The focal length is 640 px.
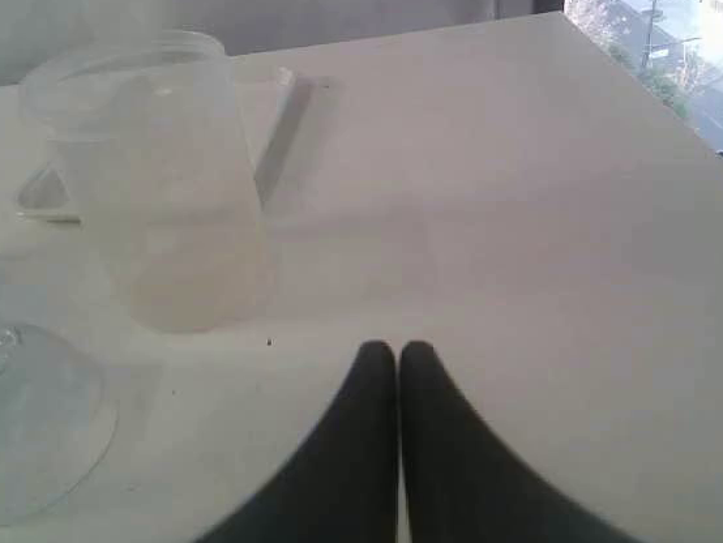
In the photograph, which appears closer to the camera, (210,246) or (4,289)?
(210,246)

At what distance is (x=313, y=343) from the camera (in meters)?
0.343

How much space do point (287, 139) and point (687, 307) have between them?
325 mm

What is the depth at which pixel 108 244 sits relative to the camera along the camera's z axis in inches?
12.40

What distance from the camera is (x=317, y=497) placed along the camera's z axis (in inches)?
2.74

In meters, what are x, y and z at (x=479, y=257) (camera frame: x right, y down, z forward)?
(0.071, -0.008, 0.384)

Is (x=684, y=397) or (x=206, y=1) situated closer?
(x=684, y=397)

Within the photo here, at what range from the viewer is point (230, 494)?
0.280 metres

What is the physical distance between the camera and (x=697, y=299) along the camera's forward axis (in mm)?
341

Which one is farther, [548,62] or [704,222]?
[548,62]

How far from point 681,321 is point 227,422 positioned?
0.232 meters

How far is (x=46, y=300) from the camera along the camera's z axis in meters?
0.392

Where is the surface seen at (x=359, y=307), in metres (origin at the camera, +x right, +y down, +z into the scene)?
(-0.001, 0.020, 0.360)

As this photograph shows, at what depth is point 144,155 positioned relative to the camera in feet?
0.923

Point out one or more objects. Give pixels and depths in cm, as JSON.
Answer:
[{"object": "frosted container", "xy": [159, 179], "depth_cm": 29.2}]

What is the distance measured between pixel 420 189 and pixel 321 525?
1.299 ft

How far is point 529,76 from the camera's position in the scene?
1.905ft

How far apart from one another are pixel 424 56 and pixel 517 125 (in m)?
0.177
